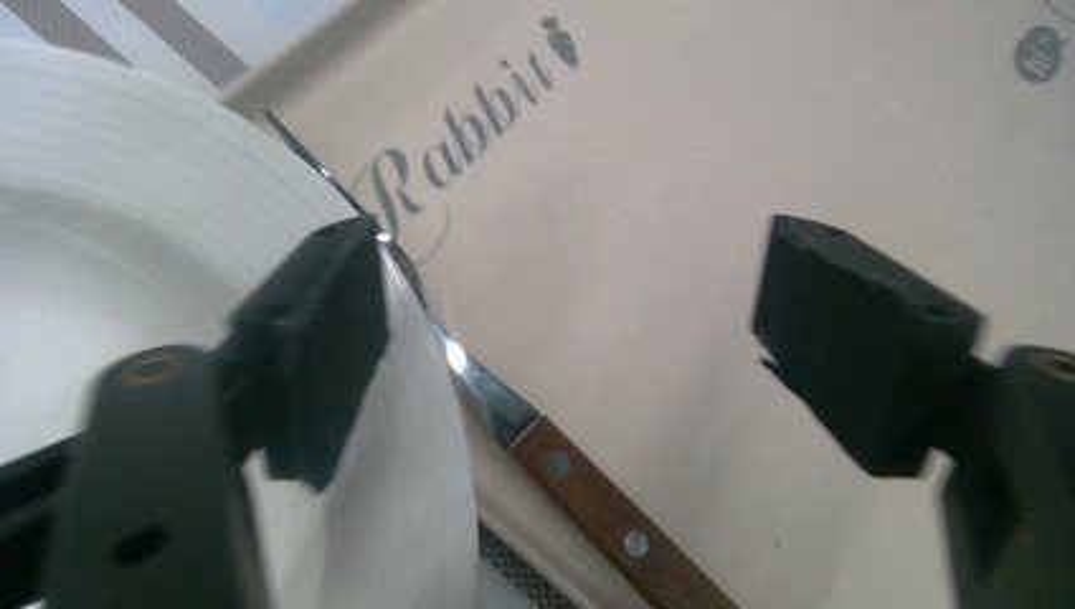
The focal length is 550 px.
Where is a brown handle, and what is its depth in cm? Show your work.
Location: (655, 564)
Opposite edges: (601, 550), (640, 510)
Apparent size = √((640 - 601)² + (550 - 510)²) = 56 px
Physical size ≈ 1.3 cm
Distance from the camera = focal length · physical size / apparent size = 550 · 1.3 / 56 = 12.8 cm
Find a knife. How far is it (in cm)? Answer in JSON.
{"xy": [632, 541], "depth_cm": 13.3}
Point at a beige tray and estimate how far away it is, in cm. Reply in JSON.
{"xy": [848, 115], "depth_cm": 18.9}
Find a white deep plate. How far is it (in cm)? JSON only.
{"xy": [163, 204], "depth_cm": 12.2}
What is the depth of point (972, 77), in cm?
20.3
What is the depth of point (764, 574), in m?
0.147
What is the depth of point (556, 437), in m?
0.136
